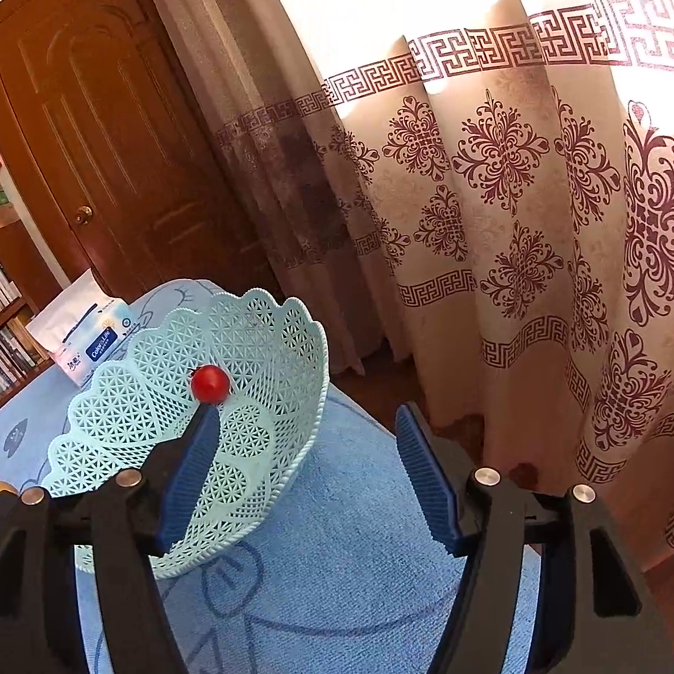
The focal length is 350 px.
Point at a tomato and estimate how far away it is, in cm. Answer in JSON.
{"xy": [211, 385], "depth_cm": 24.4}
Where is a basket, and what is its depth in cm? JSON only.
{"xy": [275, 312], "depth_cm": 24.1}
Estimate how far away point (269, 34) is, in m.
0.612
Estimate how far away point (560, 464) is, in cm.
45.9
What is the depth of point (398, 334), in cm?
104.2
